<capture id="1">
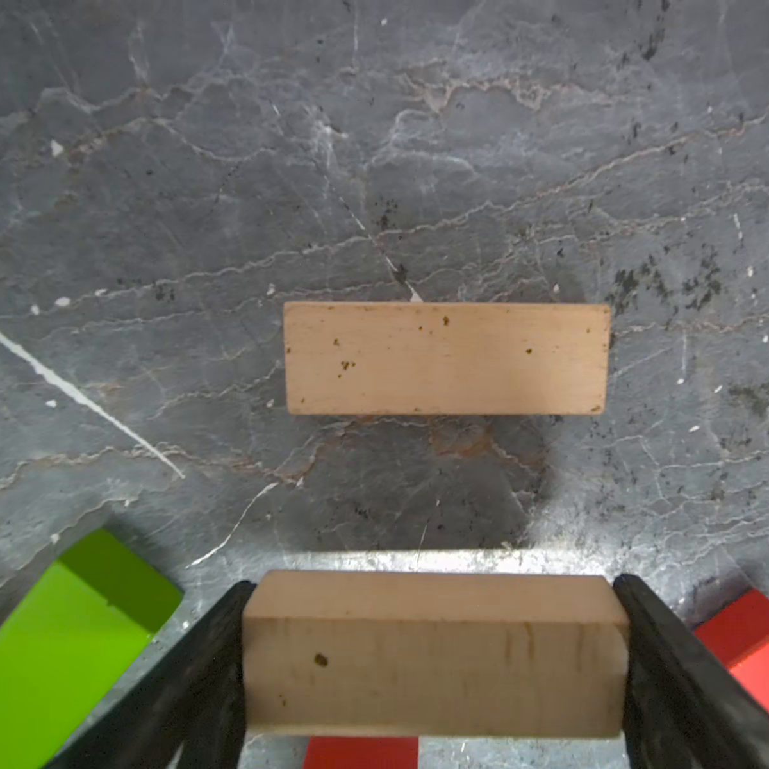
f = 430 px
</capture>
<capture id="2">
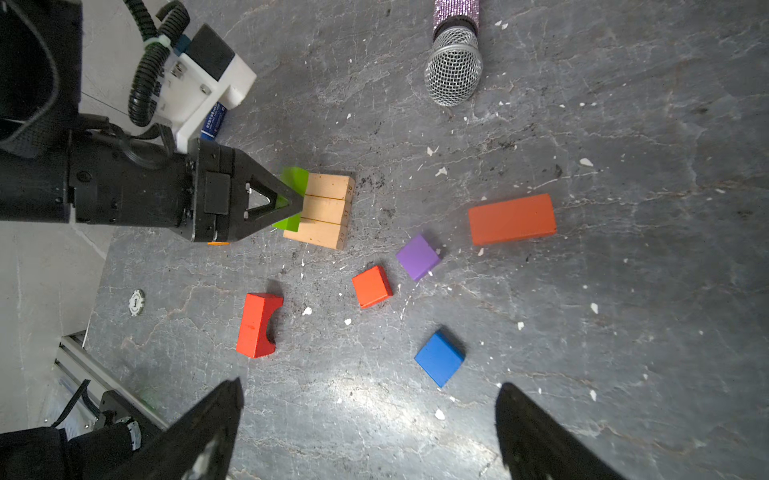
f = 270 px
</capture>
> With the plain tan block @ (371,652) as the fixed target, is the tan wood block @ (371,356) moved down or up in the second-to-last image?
down
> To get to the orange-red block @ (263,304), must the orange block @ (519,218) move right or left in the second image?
left
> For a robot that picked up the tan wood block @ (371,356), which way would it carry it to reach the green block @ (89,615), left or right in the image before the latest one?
left
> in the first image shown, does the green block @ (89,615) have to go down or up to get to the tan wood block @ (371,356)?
up
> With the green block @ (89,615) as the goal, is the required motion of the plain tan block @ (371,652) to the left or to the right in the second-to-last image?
left
